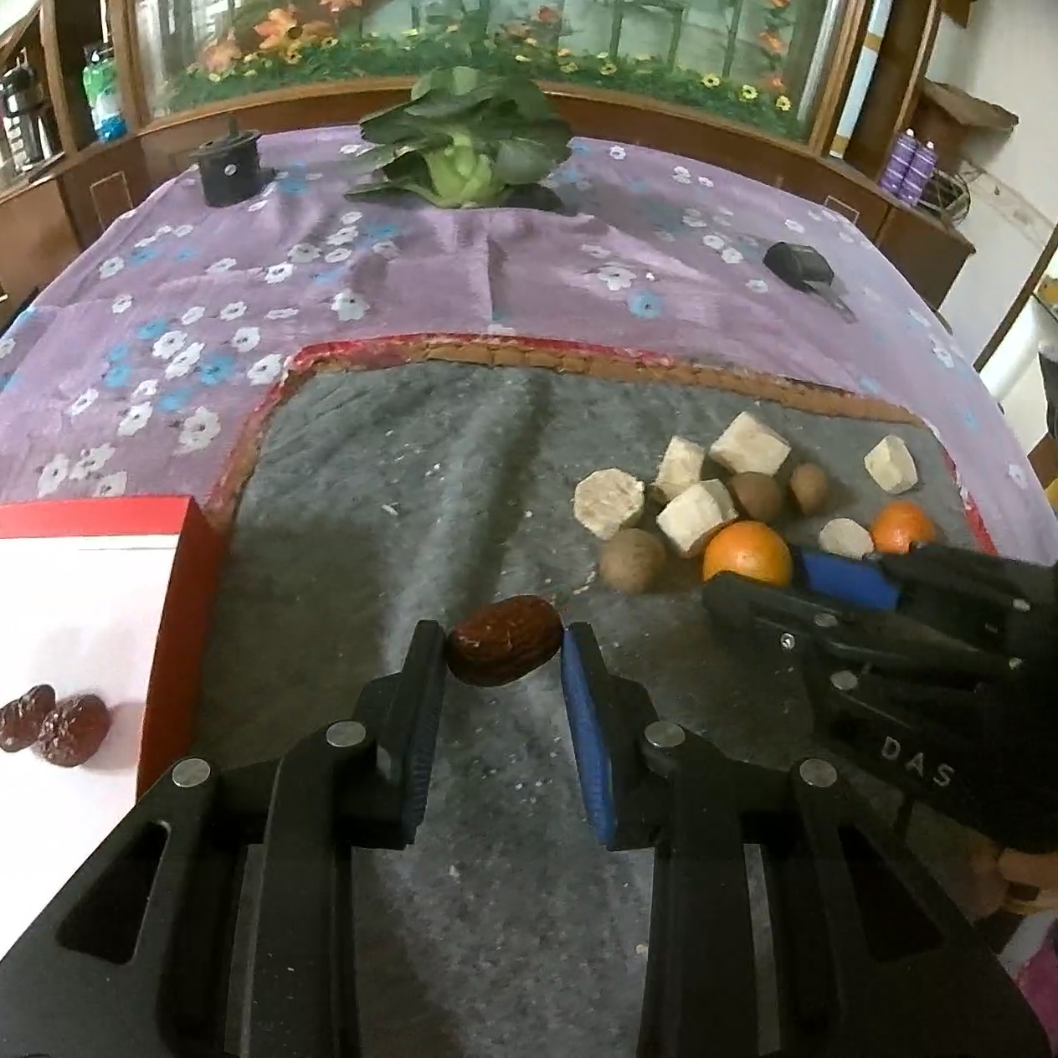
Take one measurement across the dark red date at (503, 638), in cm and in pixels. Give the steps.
True size ~ 1.9 cm
Endpoints: (488, 604), (520, 678)
Size in pixels = sqrt((520 - 488)**2 + (678 - 604)**2) = 81 px
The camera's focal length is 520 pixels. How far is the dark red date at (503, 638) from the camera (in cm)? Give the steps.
Distance = focal length * true size / size in pixels = 520 * 1.9 / 81 = 12.2 cm
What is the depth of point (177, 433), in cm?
20.2
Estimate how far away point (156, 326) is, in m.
0.25
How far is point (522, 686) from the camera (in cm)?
15.0
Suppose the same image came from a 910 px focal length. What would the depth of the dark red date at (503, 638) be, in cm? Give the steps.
Distance = focal length * true size / size in pixels = 910 * 1.9 / 81 = 21.3 cm
